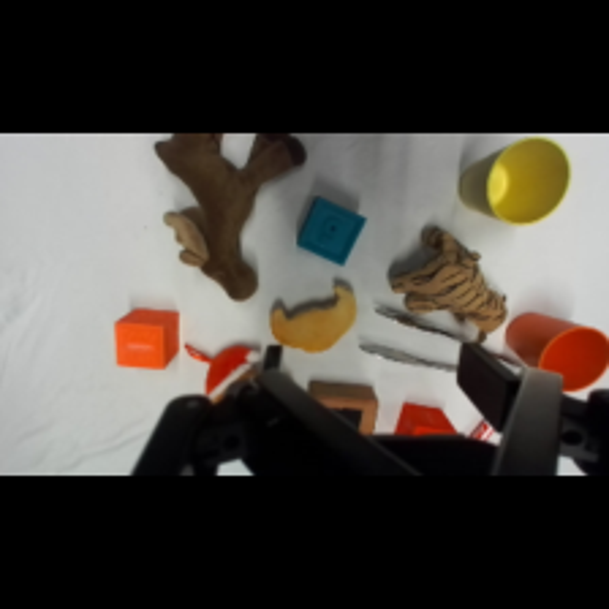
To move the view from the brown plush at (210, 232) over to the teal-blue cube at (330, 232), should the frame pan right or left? right
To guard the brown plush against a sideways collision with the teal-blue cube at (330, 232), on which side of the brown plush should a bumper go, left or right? right
